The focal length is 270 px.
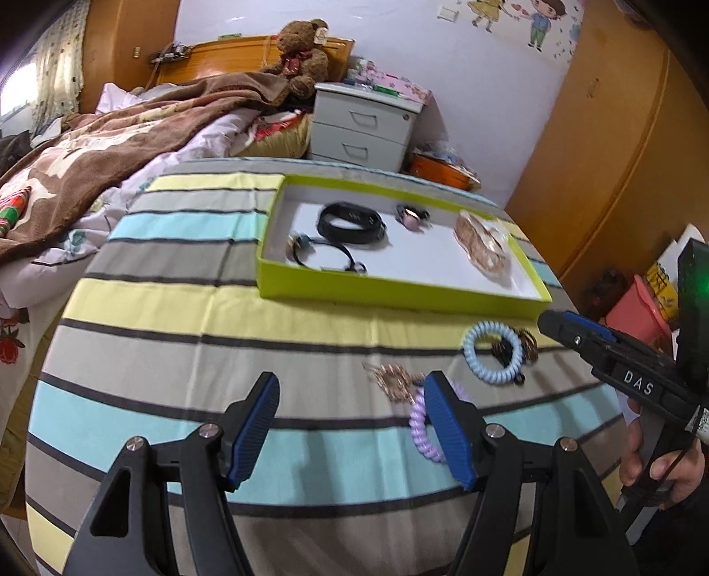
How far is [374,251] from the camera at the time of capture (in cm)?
25.1

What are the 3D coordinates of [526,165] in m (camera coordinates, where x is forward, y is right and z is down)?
(1.101, 0.945, -0.748)

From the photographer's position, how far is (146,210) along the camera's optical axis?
0.763ft

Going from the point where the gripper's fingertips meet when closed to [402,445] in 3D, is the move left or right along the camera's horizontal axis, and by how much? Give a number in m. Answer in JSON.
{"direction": "right", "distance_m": 0.031}

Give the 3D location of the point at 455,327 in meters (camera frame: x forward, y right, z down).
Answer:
(0.216, 0.088, 0.019)

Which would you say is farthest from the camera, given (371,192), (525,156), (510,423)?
(525,156)

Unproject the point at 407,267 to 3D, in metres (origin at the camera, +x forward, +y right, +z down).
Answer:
(0.247, 0.053, -0.034)

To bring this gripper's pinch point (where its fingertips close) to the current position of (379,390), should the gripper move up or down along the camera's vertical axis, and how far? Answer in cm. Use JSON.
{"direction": "down", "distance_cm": 1.9}

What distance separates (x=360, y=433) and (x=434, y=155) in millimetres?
1353

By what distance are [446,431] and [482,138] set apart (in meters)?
1.503

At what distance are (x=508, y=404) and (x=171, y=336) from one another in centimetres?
25.1

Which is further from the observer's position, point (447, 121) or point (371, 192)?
point (447, 121)

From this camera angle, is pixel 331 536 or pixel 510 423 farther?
pixel 510 423

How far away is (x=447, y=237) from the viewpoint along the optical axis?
11.96 inches

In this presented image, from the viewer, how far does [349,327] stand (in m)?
0.193

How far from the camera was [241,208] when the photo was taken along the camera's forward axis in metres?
0.259

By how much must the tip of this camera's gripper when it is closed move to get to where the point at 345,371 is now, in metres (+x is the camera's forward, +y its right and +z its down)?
(0.040, -0.003, 0.008)

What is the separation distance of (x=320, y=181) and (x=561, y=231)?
85.3 cm

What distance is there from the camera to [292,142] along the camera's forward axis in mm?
871

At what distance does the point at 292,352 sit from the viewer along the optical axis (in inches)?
6.74

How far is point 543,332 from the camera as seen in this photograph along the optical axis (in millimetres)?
161

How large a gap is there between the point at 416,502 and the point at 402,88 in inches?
53.58

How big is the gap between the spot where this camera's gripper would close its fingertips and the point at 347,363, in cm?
4.4

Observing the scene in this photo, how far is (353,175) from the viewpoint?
1.196 feet

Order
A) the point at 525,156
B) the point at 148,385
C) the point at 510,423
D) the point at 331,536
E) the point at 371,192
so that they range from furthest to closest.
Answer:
the point at 525,156, the point at 371,192, the point at 510,423, the point at 148,385, the point at 331,536

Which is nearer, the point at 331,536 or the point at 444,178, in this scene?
the point at 331,536

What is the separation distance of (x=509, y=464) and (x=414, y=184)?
1.357 ft
